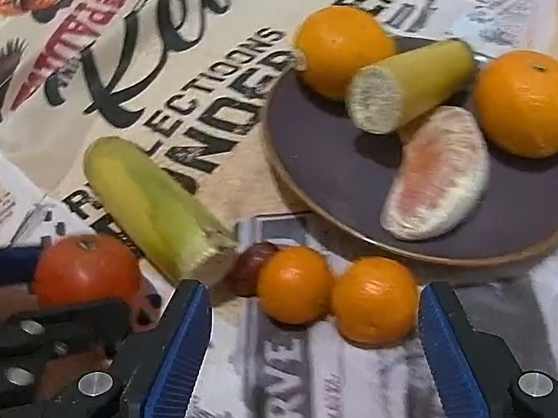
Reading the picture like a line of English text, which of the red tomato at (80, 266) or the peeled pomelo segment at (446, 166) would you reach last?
the peeled pomelo segment
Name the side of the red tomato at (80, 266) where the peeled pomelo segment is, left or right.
right
